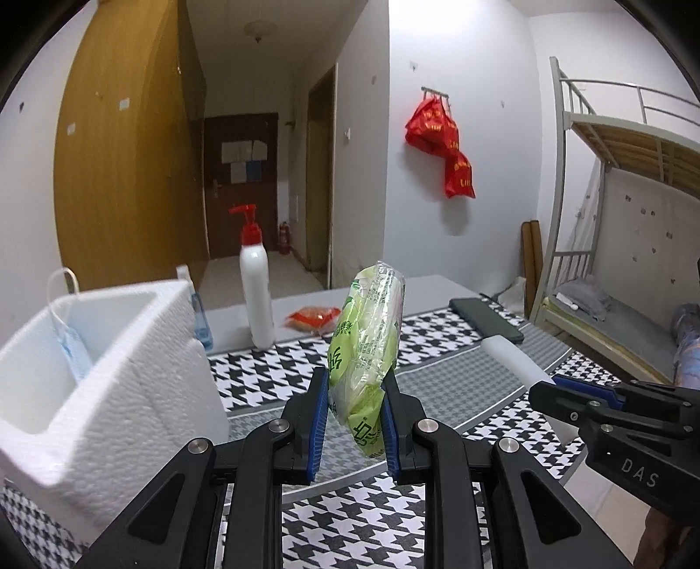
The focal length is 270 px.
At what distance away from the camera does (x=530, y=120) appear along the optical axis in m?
1.48

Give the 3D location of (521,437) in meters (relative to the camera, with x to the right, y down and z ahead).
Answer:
(0.186, 0.146, 0.226)

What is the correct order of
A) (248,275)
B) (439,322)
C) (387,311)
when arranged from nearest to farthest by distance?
(387,311) → (248,275) → (439,322)

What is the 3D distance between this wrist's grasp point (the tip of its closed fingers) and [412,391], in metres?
0.20

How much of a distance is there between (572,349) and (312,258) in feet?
9.01

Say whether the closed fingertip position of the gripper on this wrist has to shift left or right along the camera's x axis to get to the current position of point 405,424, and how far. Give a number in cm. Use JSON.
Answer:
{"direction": "right", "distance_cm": 1.8}

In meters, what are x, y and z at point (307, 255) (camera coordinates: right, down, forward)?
(-0.492, -0.548, 2.942)

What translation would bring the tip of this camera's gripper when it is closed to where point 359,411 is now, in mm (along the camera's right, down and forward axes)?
(3, 8, -29)

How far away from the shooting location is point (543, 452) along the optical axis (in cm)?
20.1

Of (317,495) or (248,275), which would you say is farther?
(248,275)

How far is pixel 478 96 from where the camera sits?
49.27 inches

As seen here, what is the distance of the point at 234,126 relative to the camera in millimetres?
2829

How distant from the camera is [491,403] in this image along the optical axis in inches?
11.03

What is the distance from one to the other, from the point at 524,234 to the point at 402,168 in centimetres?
134.5

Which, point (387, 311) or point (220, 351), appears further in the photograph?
point (220, 351)

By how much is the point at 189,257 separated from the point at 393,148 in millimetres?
1986

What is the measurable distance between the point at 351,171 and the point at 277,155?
225.2 cm

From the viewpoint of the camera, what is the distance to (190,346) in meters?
0.17

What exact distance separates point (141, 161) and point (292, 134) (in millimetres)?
2566

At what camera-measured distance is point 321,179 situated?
2550 millimetres

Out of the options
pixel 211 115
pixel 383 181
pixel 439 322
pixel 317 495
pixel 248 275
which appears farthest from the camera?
pixel 211 115

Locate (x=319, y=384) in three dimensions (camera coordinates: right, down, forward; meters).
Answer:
(-0.013, 0.032, 0.104)

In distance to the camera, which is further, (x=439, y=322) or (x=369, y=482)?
(x=439, y=322)

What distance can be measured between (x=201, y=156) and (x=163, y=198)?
80.16 inches

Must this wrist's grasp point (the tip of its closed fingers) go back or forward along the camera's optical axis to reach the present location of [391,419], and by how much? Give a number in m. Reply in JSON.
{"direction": "back", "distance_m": 0.045}

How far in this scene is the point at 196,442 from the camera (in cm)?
6.6

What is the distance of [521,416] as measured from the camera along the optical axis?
255 millimetres
